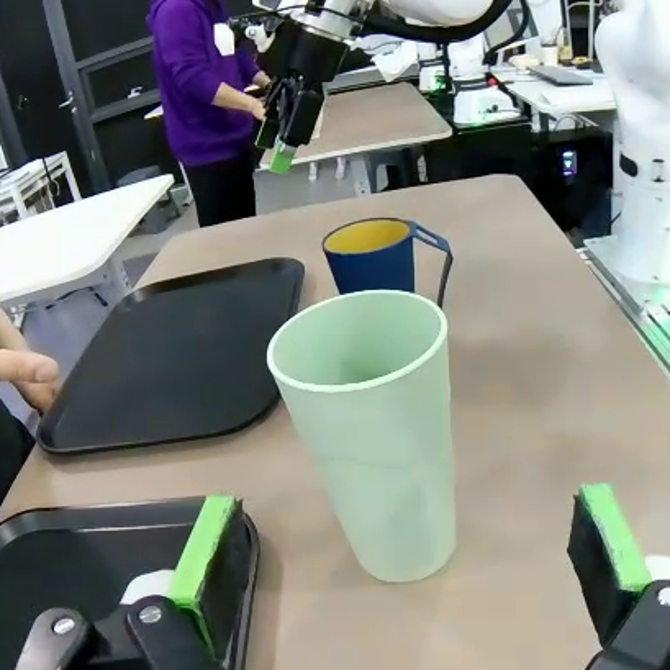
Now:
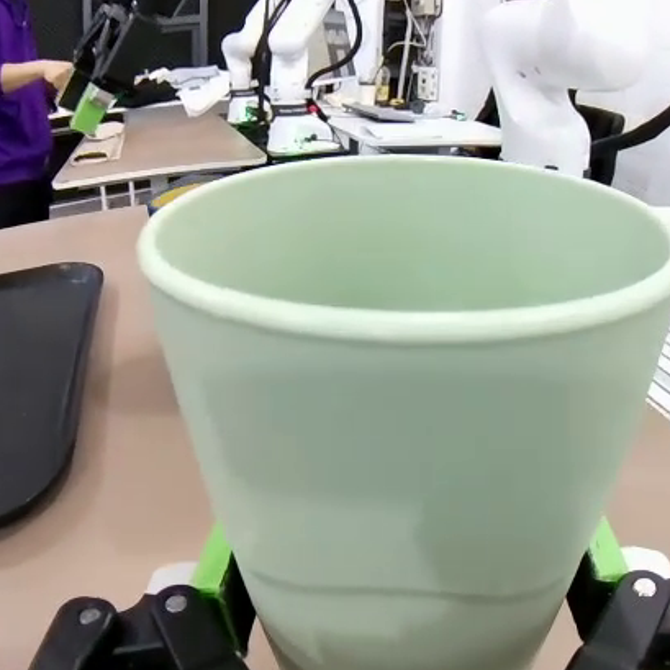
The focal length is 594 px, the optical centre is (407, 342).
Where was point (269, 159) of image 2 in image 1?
[455, 132]
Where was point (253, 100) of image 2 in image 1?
[440, 69]
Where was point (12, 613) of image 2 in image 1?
[238, 477]
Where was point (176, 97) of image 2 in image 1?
[371, 63]
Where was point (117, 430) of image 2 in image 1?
hidden
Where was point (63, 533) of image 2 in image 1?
[271, 436]
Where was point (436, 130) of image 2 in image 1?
[609, 93]
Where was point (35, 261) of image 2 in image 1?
[250, 253]
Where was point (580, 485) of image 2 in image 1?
[412, 405]
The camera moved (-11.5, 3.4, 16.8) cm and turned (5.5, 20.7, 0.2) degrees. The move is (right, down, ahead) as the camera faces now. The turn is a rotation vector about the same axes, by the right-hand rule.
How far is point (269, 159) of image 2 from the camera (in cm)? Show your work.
In image 1: (455, 132)
Lens distortion: too large to triangulate
Estimated depth ≈ 162.9 cm
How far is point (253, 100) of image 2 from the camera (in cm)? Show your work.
In image 1: (440, 69)
Lens distortion: too large to triangulate
Estimated depth ≈ 223.9 cm
